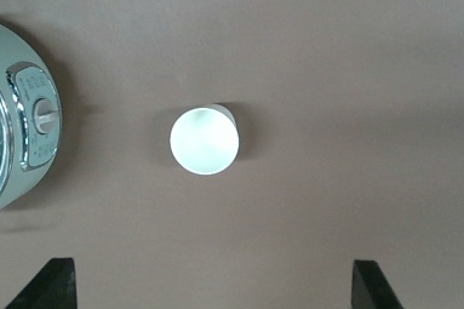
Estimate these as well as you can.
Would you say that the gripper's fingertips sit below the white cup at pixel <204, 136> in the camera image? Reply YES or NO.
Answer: YES.
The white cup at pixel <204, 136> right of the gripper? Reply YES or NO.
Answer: NO
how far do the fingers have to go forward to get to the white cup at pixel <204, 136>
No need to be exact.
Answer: 14 in in the pointing direction.
